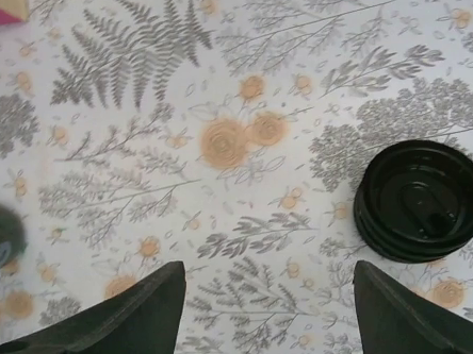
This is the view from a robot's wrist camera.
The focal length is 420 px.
Looking down the gripper's axis, the fingertips are behind the lidless black cup at (x=422, y=200) by 13.2 cm.
The off-center distance of the lidless black cup at (x=422, y=200) from the gripper centerline is 11.4 cm right.
